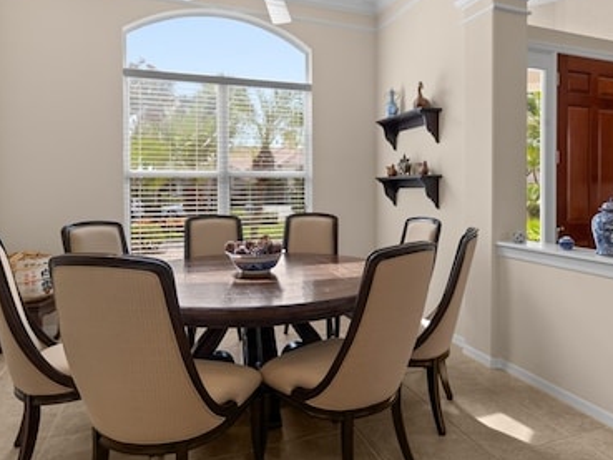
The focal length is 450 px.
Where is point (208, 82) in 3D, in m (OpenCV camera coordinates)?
(-0.94, -1.45, 4.41)

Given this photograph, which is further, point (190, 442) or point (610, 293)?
point (610, 293)

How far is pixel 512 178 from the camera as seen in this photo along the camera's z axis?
9.74 ft

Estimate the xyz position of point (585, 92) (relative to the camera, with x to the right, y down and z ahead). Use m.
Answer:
(2.21, -1.09, 3.34)

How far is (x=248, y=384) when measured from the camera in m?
1.89

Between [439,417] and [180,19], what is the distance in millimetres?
4069

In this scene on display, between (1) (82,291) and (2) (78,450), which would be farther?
(2) (78,450)

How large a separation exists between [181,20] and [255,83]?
892 mm

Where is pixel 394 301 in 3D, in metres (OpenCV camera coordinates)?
(0.34, 0.26, 1.70)

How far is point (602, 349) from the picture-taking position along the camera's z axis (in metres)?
2.33

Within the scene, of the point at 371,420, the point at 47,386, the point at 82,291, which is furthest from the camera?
the point at 371,420

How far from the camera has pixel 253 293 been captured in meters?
2.09

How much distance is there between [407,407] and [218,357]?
3.64ft

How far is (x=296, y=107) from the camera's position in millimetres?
4704

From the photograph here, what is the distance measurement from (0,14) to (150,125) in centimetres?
139

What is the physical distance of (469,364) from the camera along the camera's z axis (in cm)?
317

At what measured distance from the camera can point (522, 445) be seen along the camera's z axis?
2170 millimetres

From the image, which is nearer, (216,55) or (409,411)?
(409,411)

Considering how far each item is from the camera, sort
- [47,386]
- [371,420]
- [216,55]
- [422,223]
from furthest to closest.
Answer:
[216,55] → [422,223] → [371,420] → [47,386]

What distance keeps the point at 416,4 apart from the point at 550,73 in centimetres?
147

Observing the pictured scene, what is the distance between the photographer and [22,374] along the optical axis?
1.98 meters

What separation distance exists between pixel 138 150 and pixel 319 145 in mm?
1752

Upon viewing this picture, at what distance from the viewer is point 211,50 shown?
14.5ft
